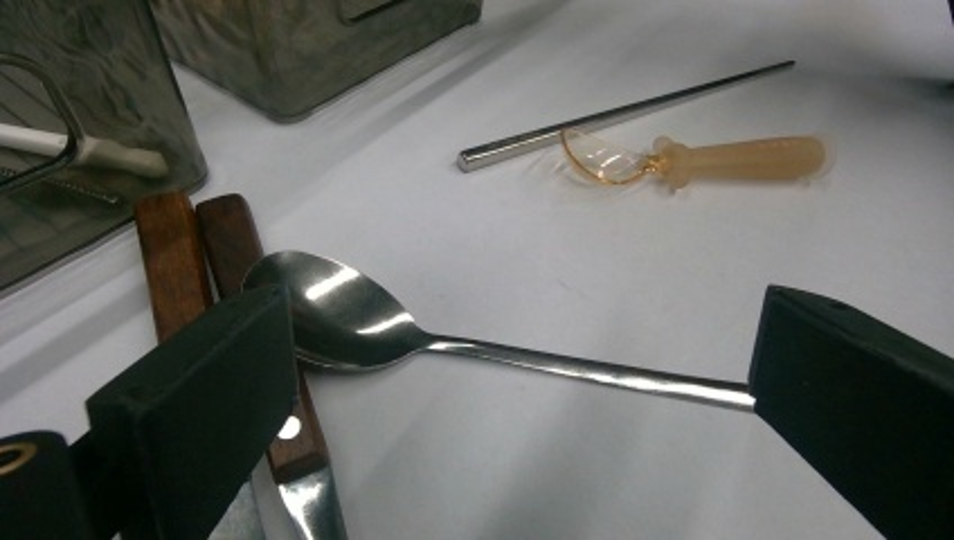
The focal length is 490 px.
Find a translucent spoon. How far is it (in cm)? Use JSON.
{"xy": [786, 158], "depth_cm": 21.6}
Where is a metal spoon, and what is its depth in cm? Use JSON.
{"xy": [358, 334], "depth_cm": 13.7}
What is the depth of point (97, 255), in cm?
15.6
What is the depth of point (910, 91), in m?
0.29
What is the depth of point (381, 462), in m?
0.13
